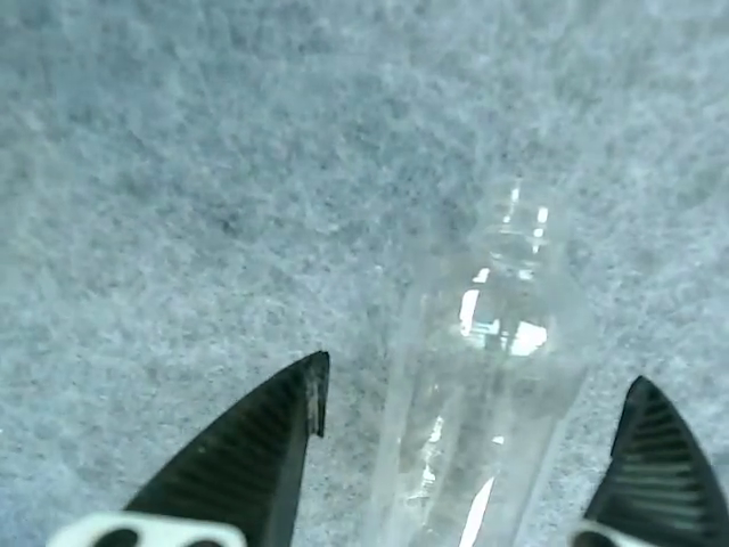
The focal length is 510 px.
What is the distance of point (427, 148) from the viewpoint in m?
0.113

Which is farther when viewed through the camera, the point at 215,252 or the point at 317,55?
the point at 215,252

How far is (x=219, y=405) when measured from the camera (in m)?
0.152

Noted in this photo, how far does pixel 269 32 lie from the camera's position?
10.5 cm

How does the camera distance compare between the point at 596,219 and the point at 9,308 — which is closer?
the point at 596,219

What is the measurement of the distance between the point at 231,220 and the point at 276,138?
0.024m

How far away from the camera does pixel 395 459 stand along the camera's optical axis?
0.155m

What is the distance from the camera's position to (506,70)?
0.344ft

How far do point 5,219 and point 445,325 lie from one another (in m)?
0.114

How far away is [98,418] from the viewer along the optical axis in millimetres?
158

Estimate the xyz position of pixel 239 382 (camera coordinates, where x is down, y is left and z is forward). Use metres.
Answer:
(0.031, 0.039, 0.148)

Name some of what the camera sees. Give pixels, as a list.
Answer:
- clear bottle (484, 399)

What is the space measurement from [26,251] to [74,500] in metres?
0.095

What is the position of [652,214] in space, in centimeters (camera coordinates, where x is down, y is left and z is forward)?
(-1.3, -6.2, 11.6)

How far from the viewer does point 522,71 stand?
0.105m

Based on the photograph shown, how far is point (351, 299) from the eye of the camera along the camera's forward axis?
0.132 m

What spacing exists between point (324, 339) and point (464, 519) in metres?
0.074
